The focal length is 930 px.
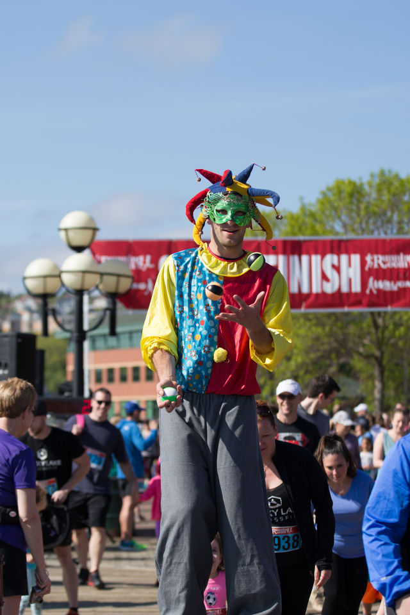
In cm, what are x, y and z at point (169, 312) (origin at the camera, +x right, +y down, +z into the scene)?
(-16, 2, 411)

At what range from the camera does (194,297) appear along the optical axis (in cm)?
412

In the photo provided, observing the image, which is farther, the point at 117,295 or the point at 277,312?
the point at 117,295

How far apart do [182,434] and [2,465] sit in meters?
1.65

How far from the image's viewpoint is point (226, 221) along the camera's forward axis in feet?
13.6

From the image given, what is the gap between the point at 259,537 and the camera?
3949 millimetres

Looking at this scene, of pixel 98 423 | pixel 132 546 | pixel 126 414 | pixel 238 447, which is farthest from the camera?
pixel 126 414

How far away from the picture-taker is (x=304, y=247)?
17.8 metres

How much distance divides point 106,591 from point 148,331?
6.93 metres

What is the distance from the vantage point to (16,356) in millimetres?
9570

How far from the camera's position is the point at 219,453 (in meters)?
3.92

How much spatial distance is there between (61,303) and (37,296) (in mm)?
12420

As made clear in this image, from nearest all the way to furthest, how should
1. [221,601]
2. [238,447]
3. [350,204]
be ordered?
[238,447] < [221,601] < [350,204]

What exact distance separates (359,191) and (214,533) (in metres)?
36.6

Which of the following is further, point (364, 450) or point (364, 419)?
point (364, 419)

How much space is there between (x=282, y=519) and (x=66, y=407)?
691 cm

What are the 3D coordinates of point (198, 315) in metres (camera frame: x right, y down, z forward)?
(-0.03, 0.04, 4.09)

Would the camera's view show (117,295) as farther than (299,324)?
No

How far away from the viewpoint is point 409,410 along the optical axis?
12703 mm

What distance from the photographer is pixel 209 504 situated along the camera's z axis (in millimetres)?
3900

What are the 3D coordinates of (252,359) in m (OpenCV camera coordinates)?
(0.21, 0.23, 4.05)

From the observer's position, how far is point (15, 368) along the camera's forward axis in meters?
9.53

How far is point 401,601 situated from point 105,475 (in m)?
7.68
